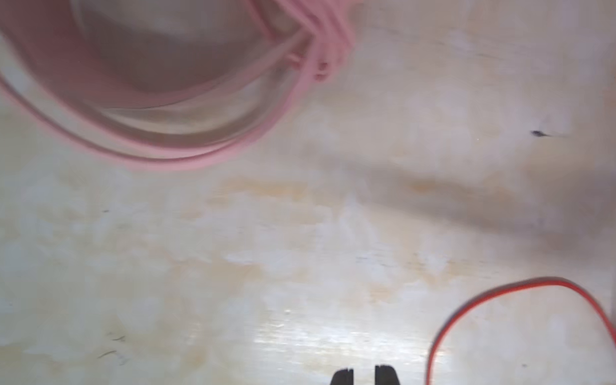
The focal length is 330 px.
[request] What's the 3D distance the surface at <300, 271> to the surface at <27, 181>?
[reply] 6.3 inches
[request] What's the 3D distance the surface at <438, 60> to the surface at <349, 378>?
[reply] 7.1 inches
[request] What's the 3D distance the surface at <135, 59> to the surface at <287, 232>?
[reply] 4.9 inches
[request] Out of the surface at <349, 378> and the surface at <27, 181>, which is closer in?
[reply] the surface at <349, 378>
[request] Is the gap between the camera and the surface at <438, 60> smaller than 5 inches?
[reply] no
